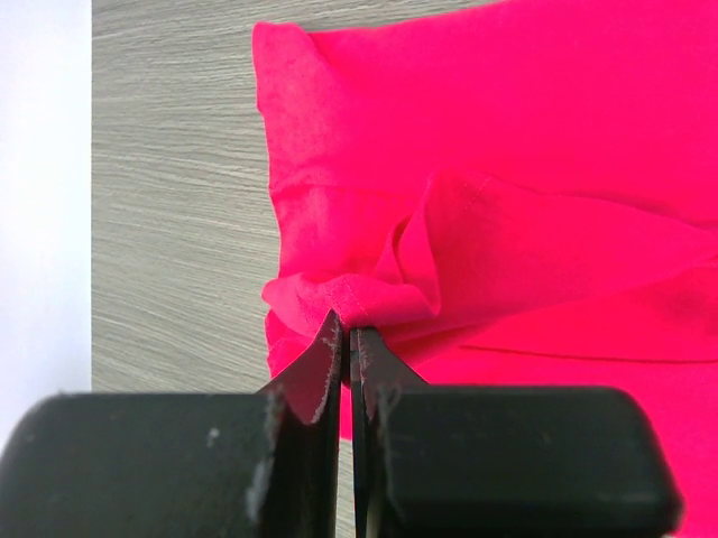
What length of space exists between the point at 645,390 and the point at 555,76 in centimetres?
13.4

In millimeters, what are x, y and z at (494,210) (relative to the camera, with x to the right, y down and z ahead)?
(59, -27, 195)

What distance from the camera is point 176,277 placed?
1.049ft

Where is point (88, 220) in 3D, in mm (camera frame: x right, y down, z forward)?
(-230, -43, 369)

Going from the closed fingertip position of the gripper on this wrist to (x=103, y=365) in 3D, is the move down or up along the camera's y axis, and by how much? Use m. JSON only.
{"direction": "down", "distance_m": 0.064}

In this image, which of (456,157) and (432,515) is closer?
(432,515)

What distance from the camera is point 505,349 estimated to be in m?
0.20

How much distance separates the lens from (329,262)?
235 millimetres

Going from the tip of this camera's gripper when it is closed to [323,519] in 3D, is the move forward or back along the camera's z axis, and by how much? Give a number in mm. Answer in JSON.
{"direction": "back", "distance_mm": 77}

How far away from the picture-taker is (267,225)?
0.27 m

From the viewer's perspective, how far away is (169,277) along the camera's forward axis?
32.3cm

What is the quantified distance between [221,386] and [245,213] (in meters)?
0.12

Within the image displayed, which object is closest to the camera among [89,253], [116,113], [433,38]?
[433,38]

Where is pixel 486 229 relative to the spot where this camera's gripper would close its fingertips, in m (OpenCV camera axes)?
(0.059, -0.037, 0.046)

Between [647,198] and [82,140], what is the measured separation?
15.83 inches

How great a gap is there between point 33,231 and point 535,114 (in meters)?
0.44

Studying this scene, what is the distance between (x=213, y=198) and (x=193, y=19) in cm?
11.9

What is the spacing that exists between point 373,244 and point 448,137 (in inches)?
2.49

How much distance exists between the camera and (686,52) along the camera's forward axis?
16.2 cm

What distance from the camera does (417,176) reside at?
0.696ft

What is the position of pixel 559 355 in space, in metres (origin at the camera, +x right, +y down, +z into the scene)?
(0.087, 0.037, 0.190)

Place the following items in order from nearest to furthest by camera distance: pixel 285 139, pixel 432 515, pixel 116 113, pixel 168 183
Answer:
pixel 432 515 → pixel 285 139 → pixel 168 183 → pixel 116 113

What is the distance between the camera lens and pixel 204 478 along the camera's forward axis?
30 millimetres

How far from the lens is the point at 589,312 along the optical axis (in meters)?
0.18

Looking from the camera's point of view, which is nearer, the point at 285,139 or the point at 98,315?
the point at 285,139

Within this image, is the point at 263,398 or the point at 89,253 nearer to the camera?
the point at 263,398

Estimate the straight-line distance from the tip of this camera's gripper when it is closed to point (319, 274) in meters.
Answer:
0.09
